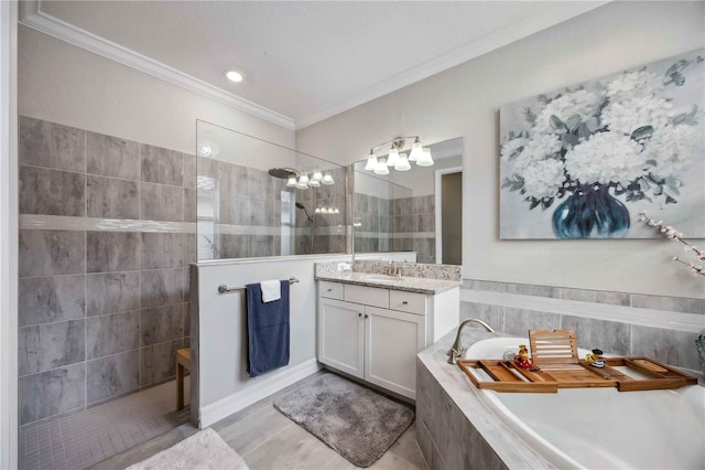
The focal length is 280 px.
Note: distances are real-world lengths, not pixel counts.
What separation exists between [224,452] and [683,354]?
2425 mm

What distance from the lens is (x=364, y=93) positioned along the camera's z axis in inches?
108

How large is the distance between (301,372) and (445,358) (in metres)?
1.32

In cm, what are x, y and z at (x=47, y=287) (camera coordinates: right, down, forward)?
(-201, 35, 183)

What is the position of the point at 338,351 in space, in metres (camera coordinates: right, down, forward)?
(-0.12, 0.98, 2.34)

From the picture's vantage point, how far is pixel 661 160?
1463 mm

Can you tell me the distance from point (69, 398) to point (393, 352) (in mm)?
2257

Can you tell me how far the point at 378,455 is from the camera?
153 cm

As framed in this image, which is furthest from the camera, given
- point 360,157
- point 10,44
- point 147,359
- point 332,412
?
point 360,157

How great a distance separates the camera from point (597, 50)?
1656mm

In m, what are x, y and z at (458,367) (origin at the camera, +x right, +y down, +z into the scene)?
(0.57, 0.71, 1.48)

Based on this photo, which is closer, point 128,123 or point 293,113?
point 128,123

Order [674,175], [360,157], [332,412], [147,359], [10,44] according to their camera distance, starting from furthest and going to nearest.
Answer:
[360,157] > [147,359] > [332,412] > [674,175] > [10,44]

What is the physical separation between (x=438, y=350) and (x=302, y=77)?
249 cm

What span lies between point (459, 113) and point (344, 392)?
2365 mm

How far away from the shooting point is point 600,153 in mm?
1612

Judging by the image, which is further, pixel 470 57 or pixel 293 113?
pixel 293 113

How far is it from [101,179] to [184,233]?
0.68 meters

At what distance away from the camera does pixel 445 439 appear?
1.27 m

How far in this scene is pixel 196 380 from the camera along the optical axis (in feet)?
5.83

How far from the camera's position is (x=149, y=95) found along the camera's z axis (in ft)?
7.54

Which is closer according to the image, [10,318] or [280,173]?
[10,318]

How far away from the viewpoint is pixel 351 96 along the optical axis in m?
2.84
